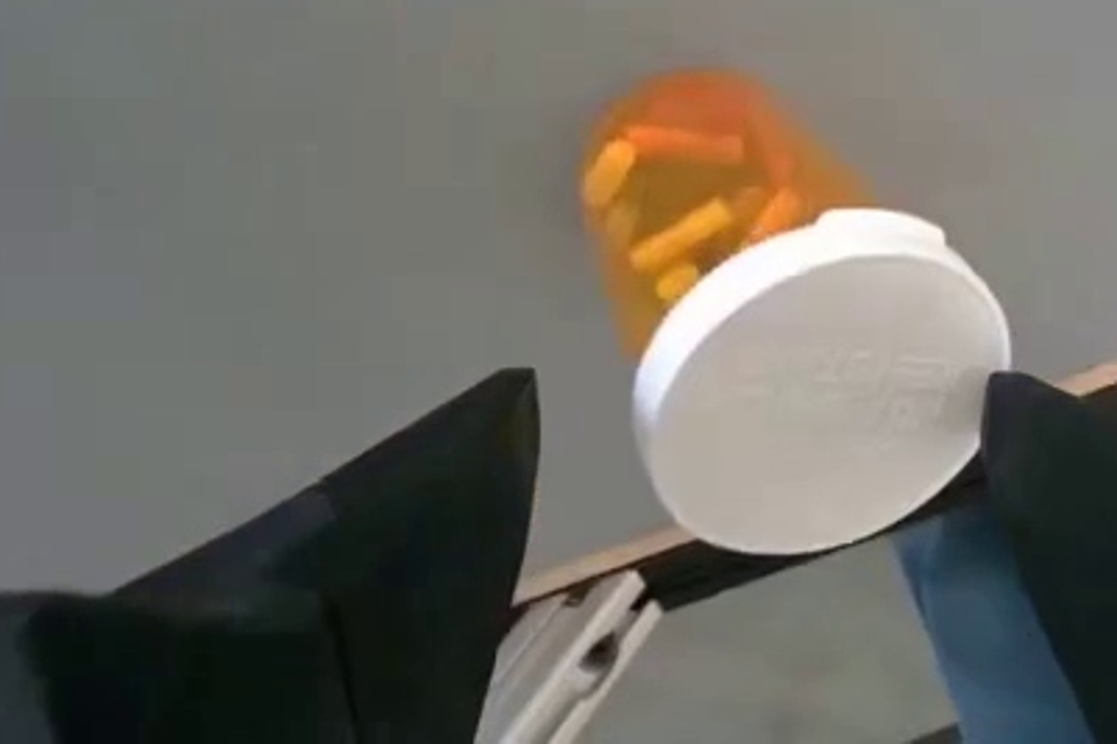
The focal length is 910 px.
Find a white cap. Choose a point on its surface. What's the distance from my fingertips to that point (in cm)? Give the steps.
Where the fingertips would meet: at (765, 408), depth ≈ 11.0 cm
White cap: at (825, 352), depth ≈ 9.6 cm
Ahead = object depth - fingertip depth = 9.6 - 11.0 = -1.4 cm
Right of the fingertips ≈ 0.5 cm
Down from the fingertips ≈ -0.8 cm
Total distance = √(ahead² + right² + down²) = √((-1.4)² + 0.5² + (-0.8)²) = 1.7 cm
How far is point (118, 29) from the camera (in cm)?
13.3
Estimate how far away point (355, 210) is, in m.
0.153
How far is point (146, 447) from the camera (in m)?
0.172
